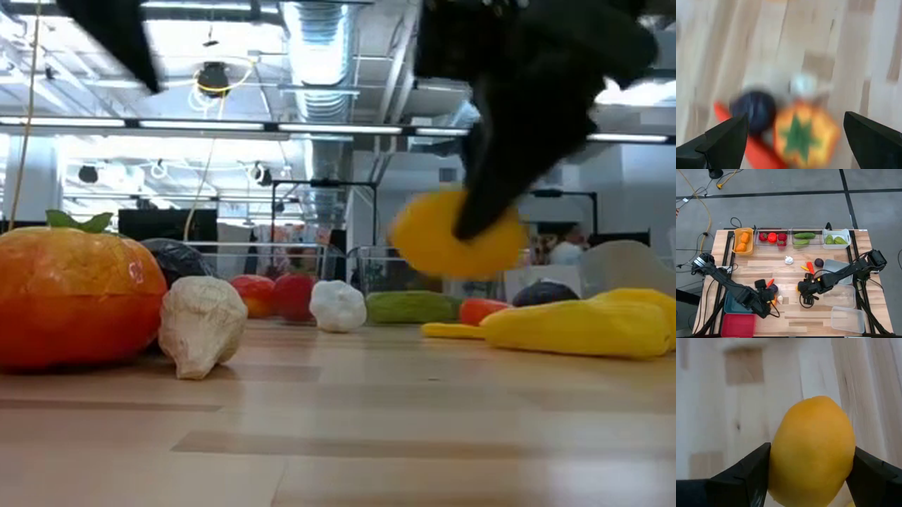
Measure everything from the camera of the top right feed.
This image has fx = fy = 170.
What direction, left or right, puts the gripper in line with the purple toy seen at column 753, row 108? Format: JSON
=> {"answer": "left"}
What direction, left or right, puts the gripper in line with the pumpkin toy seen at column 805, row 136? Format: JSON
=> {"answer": "right"}
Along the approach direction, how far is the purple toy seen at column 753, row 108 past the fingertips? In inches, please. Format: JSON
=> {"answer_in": 3.4}
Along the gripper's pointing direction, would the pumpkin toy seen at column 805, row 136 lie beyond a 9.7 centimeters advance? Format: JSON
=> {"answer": false}
